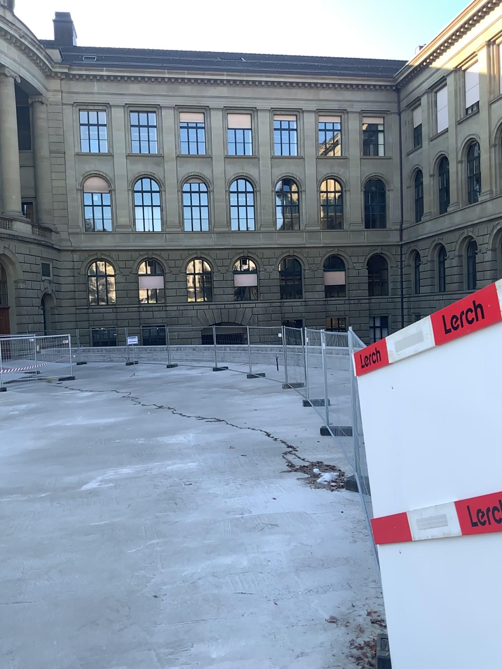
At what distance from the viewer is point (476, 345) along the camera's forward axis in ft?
7.56

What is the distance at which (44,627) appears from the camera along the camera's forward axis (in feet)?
13.5

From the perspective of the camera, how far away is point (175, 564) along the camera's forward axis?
4984mm

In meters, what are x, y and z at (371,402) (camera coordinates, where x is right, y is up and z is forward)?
(0.73, -0.45, 3.33)

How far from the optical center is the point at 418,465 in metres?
2.82

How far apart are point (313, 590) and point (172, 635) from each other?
1.18 m

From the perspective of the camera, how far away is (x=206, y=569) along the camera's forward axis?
4871 mm

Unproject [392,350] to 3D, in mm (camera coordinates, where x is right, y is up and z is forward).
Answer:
(760, -123, 2969)

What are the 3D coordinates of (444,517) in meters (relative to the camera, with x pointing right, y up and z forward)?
(0.90, -0.89, 2.58)

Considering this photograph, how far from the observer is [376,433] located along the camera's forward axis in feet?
10.8

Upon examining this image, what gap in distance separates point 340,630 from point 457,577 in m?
1.86

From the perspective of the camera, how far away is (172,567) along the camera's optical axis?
16.2 ft

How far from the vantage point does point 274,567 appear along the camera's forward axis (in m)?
4.87

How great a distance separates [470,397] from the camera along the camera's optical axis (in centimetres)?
236
